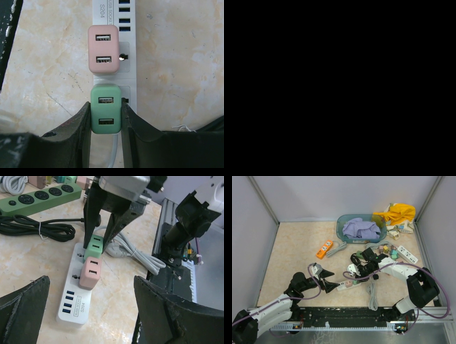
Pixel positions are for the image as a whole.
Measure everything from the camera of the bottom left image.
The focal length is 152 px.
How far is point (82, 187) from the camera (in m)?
0.509
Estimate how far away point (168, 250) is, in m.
0.439
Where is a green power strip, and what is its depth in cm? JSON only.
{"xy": [42, 199], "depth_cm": 38.1}
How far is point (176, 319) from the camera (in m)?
0.075
